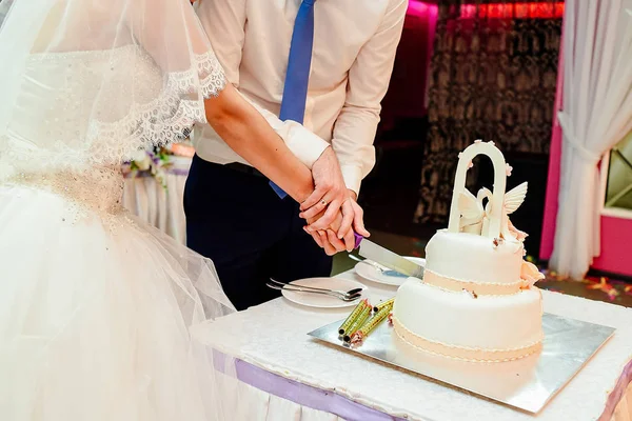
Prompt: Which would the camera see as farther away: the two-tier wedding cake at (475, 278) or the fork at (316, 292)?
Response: fork

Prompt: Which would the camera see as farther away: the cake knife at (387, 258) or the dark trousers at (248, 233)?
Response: dark trousers

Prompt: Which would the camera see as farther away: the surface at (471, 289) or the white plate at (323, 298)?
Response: white plate at (323, 298)

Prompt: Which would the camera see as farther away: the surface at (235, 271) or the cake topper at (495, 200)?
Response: surface at (235, 271)

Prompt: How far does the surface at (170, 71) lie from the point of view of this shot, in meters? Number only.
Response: 1.757

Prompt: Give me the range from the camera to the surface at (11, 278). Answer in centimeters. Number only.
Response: 165.6

